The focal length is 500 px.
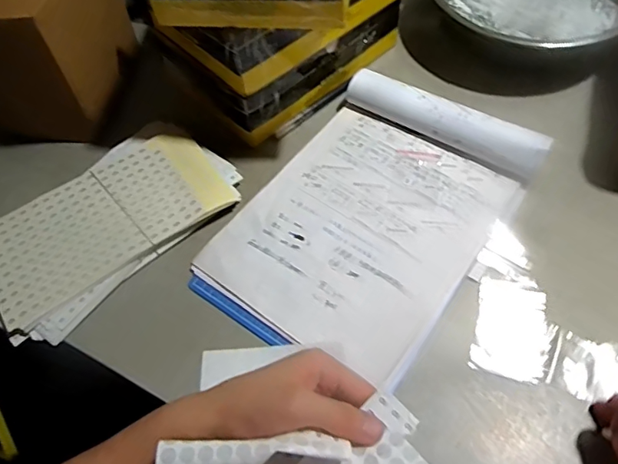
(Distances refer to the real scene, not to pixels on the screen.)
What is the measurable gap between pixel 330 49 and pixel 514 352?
35.5 cm

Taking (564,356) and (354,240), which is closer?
(564,356)

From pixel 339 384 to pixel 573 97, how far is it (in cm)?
45.3

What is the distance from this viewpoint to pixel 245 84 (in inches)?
19.15

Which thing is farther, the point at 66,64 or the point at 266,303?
the point at 66,64

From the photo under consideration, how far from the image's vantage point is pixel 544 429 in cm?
39.6

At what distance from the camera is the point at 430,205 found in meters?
0.501

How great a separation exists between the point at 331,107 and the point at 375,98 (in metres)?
0.066

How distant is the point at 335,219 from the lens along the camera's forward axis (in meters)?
0.497

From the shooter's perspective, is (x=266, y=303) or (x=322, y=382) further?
(x=266, y=303)

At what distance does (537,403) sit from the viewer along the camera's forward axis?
40.7 centimetres

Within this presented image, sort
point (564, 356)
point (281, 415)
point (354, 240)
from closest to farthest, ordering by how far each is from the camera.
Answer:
point (281, 415)
point (564, 356)
point (354, 240)

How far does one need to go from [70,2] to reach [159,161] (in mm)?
176

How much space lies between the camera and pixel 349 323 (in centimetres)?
43.6

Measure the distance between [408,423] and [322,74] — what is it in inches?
14.83

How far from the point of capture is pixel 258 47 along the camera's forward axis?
467 mm

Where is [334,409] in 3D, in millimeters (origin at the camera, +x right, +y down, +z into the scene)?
(17, 118, 333)

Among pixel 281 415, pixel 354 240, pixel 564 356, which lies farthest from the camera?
pixel 354 240

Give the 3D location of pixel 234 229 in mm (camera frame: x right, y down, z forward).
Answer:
(-73, -3, 494)

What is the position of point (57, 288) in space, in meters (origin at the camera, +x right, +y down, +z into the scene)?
(-0.226, 0.051, 0.447)

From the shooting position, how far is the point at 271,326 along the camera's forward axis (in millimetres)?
447

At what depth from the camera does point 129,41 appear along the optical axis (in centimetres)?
63.0

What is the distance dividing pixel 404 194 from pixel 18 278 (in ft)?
1.234
